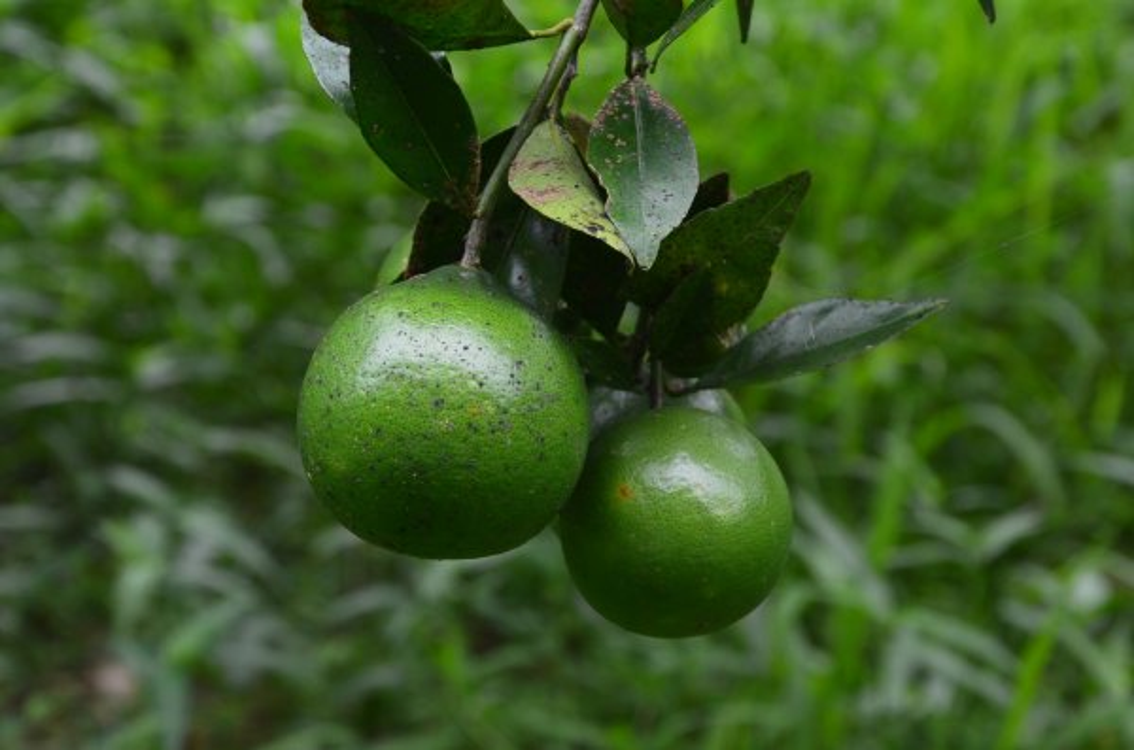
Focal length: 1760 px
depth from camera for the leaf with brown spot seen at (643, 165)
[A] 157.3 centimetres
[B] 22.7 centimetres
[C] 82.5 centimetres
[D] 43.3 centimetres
[D] 43.3 centimetres
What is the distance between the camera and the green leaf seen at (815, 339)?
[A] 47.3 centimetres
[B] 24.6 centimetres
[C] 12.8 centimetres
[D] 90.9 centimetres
[A] 47.3 centimetres
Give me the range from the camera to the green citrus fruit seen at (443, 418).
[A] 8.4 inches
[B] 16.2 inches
[B] 16.2 inches
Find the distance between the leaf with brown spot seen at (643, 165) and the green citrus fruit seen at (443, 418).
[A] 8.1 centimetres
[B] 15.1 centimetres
[A] 8.1 centimetres
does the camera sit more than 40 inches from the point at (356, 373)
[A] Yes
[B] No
[B] No
